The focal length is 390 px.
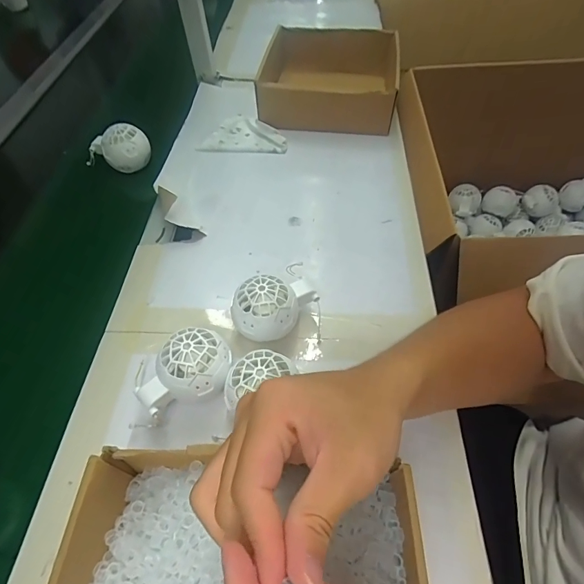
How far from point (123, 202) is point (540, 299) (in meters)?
0.655

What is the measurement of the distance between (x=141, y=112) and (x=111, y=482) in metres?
0.729

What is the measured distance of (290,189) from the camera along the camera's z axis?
511 mm

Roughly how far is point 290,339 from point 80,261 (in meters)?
0.563

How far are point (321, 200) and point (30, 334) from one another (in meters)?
0.644

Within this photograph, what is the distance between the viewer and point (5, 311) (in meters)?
0.758

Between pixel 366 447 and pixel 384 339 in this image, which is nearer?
pixel 366 447

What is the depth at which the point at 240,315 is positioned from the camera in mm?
353

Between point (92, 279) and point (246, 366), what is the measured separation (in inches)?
23.09

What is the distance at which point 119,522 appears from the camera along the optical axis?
0.884 feet

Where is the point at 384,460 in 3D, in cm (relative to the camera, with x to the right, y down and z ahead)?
(4.5, 8.2, 19.1)

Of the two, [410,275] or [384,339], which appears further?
[410,275]

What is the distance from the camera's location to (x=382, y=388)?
22.1 centimetres

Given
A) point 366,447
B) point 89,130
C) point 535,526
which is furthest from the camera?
point 89,130

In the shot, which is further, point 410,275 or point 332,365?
point 410,275

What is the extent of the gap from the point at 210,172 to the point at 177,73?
0.923 ft

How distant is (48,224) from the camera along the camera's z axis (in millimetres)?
737

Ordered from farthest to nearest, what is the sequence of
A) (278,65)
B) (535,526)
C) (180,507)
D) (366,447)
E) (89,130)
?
1. (89,130)
2. (278,65)
3. (535,526)
4. (180,507)
5. (366,447)

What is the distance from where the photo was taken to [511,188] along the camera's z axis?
78.9 centimetres

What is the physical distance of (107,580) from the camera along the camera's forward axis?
0.244 metres

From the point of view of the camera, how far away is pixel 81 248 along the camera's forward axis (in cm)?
74.8

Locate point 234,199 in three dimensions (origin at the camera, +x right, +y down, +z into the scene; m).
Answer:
(-0.073, -0.117, 0.495)

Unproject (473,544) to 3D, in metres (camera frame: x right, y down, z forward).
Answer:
(0.134, 0.187, 0.289)
